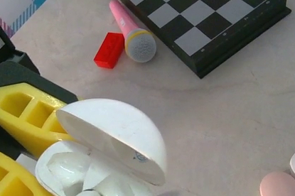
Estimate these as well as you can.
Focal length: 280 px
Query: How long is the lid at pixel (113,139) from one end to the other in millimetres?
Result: 39mm.
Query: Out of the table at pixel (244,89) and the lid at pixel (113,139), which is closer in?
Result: The lid.
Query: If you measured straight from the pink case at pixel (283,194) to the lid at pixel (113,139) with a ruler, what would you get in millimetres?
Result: 274mm.
